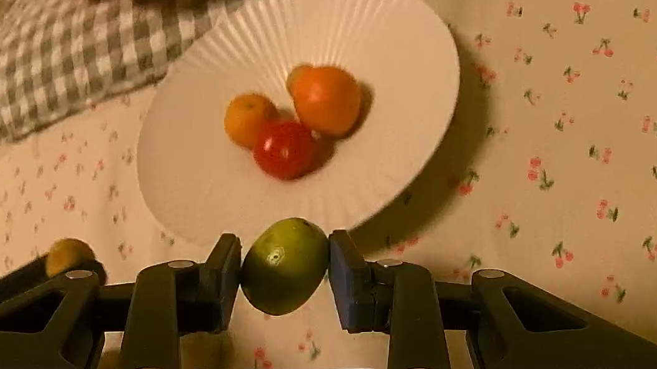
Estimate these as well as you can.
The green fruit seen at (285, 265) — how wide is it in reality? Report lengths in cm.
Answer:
2.2 cm.
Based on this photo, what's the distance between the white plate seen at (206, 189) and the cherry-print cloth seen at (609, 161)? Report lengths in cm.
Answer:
23.6 cm.
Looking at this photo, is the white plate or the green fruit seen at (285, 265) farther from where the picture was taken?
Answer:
The white plate.
